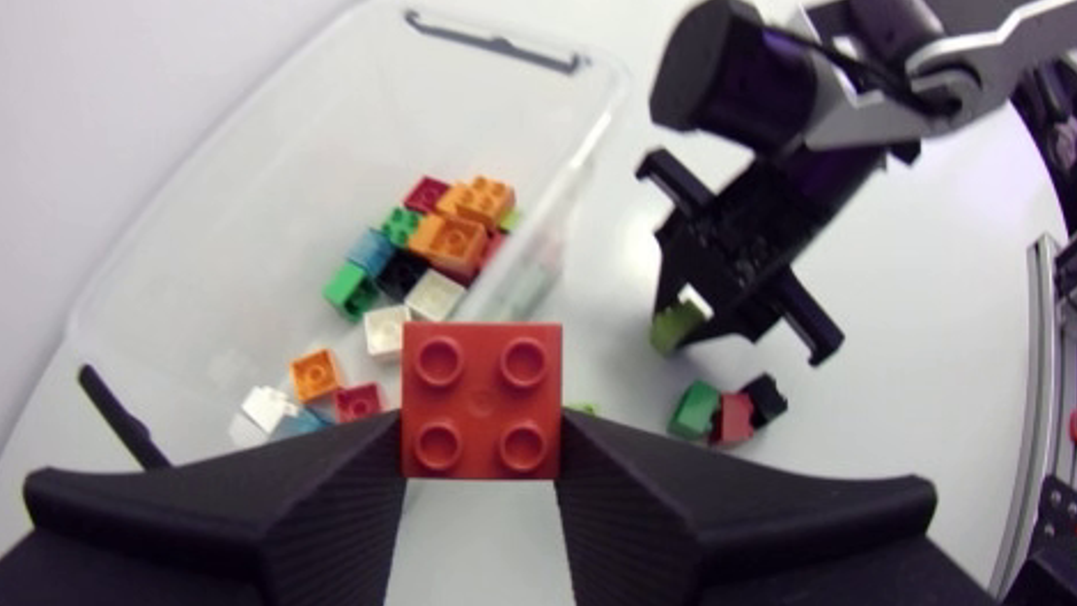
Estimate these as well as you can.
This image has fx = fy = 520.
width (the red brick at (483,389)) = 3.1 centimeters.
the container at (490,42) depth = 28.1 centimeters.
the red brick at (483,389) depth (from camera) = 10.0 centimeters.
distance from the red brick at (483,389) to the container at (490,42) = 24.3 centimeters.
